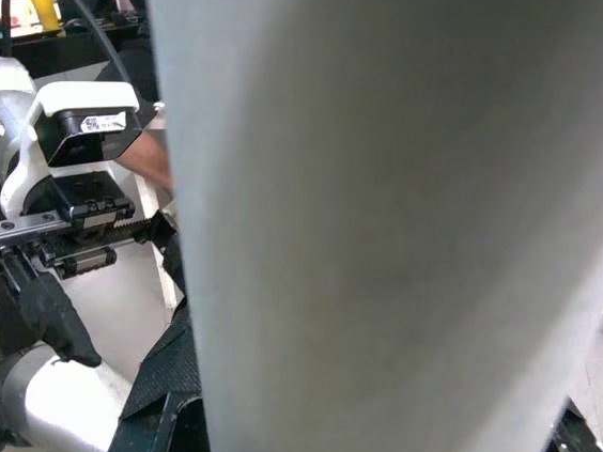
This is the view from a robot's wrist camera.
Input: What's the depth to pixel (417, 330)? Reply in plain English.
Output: The z-distance from the camera to pixel (417, 330) is 5.1cm.
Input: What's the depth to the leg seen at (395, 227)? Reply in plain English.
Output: The z-distance from the camera to the leg seen at (395, 227) is 4.7cm.
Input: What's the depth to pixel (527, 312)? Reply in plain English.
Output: The z-distance from the camera to pixel (527, 312) is 5.1cm.
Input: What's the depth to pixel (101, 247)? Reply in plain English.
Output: The z-distance from the camera to pixel (101, 247) is 26.3cm.
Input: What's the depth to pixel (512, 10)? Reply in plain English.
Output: The z-distance from the camera to pixel (512, 10) is 4.1cm.
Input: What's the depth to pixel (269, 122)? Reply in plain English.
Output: The z-distance from the camera to pixel (269, 122) is 4.6cm.
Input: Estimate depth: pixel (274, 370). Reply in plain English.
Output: Pixel (274, 370) has a depth from the camera of 5.7cm.
